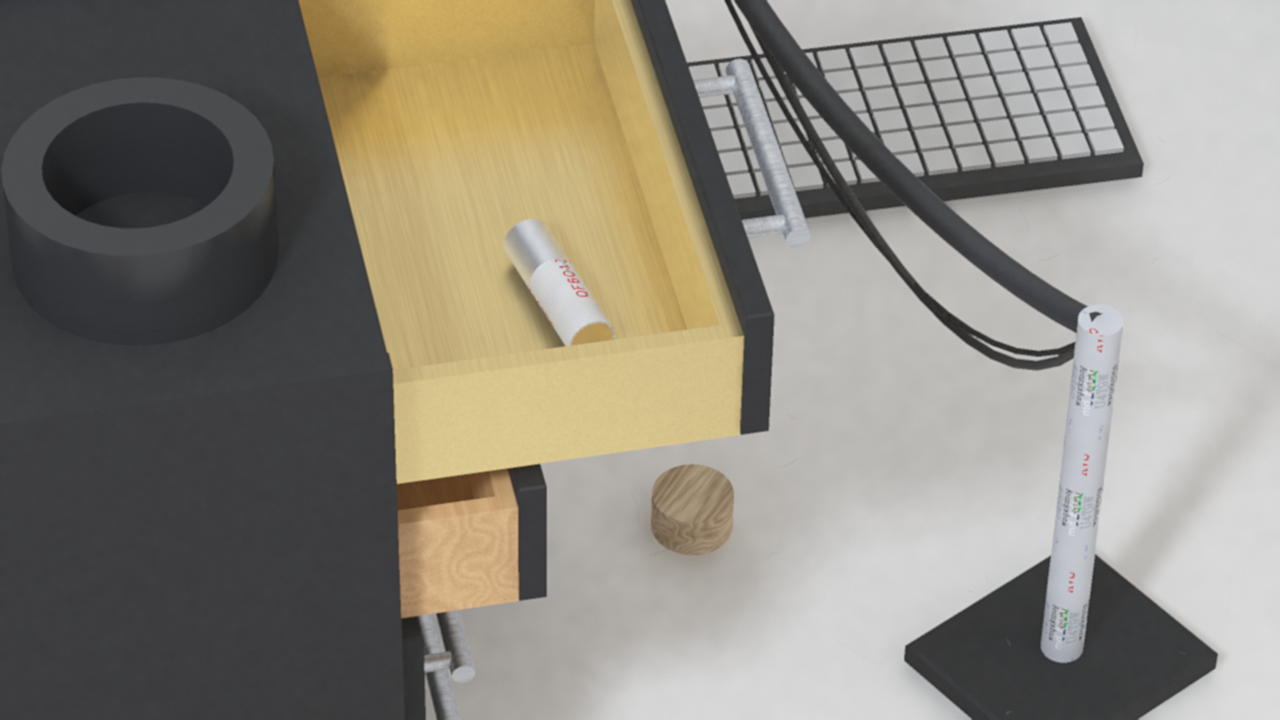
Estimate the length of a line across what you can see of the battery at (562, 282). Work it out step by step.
Real size: about 2.1 cm
Edges: (536, 299), (577, 273)
Size in the image = sqrt((577 - 536)^2 + (299 - 273)^2) = 49 px
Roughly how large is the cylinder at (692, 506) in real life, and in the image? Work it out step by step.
Real size: about 4.7 cm
Edges: (692, 464), (692, 554)
Size in the image = 554 - 464 = 90 px
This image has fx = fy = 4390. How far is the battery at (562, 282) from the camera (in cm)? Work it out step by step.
Distance from the camera = focal length * real size / size in the image = 4390 * 2.1 / 49 = 188.1 cm
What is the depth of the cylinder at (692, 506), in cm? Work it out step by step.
Distance from the camera = focal length * real size / size in the image = 4390 * 4.7 / 90 = 229.3 cm
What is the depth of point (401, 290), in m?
1.875
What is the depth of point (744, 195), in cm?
240.4
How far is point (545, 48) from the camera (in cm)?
199.2
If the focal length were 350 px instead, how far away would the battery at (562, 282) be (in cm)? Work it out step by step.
Distance from the camera = focal length * real size / size in the image = 350 * 2.1 / 49 = 15.0 cm
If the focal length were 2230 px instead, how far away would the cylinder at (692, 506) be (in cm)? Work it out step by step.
Distance from the camera = focal length * real size / size in the image = 2230 * 4.7 / 90 = 116.5 cm
